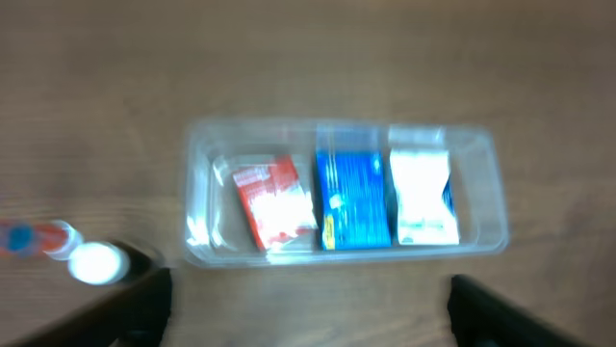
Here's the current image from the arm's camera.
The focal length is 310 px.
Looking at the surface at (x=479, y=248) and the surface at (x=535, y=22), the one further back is the surface at (x=535, y=22).
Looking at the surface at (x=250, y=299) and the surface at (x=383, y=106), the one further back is the surface at (x=383, y=106).
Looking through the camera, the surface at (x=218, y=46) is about 41.9 cm away.
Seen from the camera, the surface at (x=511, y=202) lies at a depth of 44.3 cm.
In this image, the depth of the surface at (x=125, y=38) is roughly 39.9 cm.
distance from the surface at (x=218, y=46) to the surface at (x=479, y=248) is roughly 44.3 cm
